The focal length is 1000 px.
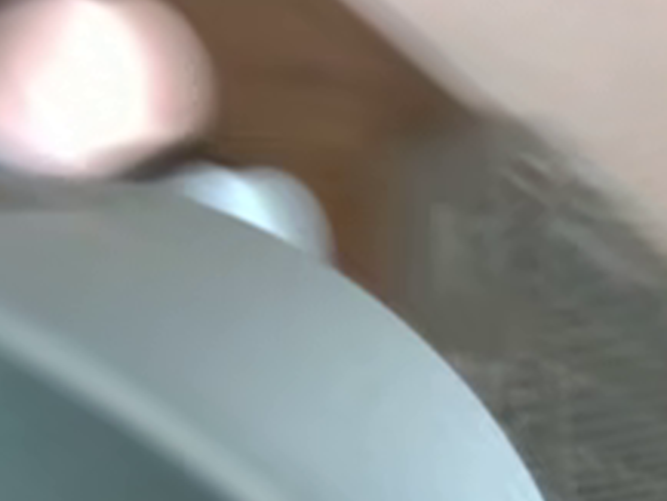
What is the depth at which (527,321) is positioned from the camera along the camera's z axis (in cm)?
64.6

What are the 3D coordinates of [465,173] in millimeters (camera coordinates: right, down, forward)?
(84, -48, 630)

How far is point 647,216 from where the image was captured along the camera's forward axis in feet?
3.258

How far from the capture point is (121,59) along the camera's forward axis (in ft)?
1.239

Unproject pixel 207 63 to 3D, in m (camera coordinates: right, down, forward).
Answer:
(-0.061, -0.096, 0.557)

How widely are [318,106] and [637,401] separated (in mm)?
345

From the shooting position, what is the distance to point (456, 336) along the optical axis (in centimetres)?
58.4

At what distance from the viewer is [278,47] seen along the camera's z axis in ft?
2.007

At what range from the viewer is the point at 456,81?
0.779 metres

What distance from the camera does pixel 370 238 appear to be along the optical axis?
637 millimetres

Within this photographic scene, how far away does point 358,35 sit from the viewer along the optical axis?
0.687 meters

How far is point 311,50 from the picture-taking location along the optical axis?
63.8 cm

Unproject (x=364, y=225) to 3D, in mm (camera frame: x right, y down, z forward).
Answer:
(21, -15, 635)

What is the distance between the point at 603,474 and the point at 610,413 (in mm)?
52
